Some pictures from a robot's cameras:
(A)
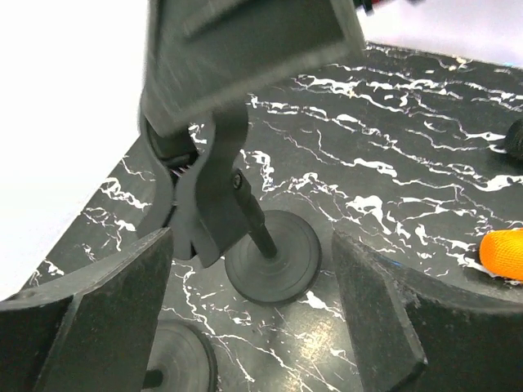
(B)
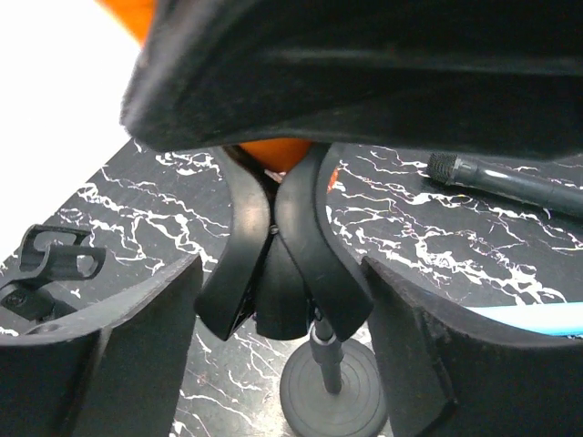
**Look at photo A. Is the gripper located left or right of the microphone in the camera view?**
left

